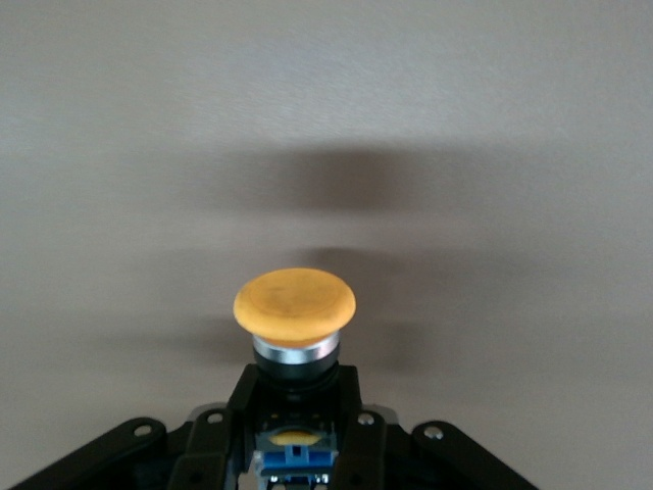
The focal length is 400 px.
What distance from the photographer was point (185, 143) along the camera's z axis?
186 millimetres

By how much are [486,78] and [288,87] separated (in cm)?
8.7

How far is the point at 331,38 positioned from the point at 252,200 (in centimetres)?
8.0

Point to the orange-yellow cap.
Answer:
(296, 303)

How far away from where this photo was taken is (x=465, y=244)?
0.189 m

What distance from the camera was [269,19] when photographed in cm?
17.0

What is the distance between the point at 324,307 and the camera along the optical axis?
0.426 feet

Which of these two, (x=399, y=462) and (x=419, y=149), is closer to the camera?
(x=399, y=462)

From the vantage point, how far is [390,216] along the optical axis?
188 mm

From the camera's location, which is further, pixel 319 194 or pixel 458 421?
pixel 458 421

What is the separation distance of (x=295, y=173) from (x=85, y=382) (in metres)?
0.171

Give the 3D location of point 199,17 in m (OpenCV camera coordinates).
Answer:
(-0.057, -0.100, 0.172)

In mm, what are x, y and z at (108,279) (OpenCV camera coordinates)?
(-116, 17, 206)

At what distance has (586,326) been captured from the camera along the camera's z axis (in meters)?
0.195

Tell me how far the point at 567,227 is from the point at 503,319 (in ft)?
0.175

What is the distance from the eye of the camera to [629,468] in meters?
0.214

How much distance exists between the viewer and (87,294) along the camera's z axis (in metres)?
0.209

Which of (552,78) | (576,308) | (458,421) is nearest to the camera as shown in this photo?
(552,78)
